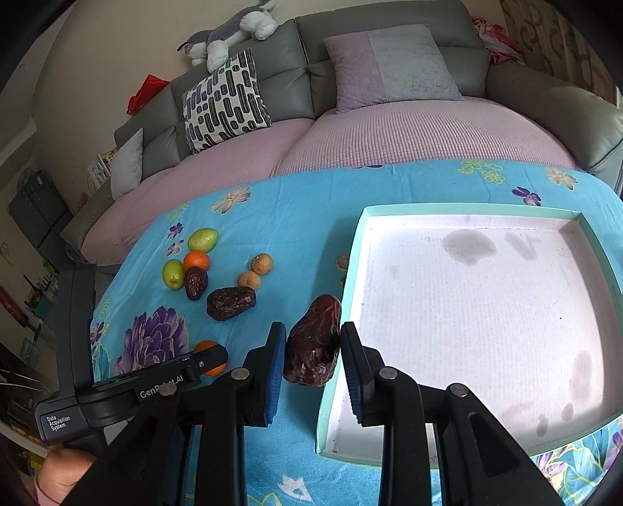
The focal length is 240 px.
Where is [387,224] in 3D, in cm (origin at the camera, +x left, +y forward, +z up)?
(-8.5, 25.1, 4.8)

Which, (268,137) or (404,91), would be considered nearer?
(404,91)

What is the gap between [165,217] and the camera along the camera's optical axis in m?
0.498

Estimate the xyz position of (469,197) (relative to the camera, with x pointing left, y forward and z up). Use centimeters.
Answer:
(-20.6, 24.8, 9.1)

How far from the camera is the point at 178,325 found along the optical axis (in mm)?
263

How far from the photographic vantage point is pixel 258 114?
747 millimetres

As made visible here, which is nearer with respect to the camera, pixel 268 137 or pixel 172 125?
pixel 268 137

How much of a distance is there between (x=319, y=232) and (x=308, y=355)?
19.9 centimetres

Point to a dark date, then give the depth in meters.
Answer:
[312, 343], 0.118 meters

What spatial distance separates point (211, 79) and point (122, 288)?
2.960 feet

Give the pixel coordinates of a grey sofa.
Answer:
(396,14)

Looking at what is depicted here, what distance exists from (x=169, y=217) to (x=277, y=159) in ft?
1.045

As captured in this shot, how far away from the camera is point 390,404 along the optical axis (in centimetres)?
6.5

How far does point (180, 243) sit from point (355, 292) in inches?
13.45

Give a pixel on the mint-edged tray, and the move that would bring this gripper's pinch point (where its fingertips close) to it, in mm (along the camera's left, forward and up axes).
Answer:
(352, 280), offset (-34, 66, 26)

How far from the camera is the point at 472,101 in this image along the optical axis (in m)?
0.467

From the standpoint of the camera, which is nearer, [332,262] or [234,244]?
[332,262]

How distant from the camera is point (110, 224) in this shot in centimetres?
87.1

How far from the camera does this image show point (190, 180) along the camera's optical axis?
645 millimetres

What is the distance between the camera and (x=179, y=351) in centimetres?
23.6
